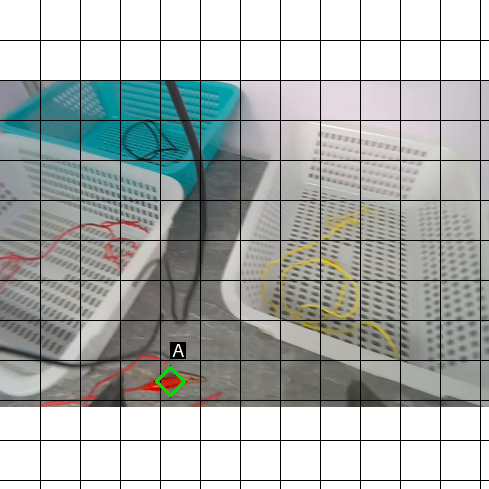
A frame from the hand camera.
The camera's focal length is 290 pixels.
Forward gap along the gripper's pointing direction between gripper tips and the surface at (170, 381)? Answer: about 15.7 centimeters
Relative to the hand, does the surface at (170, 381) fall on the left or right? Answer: left
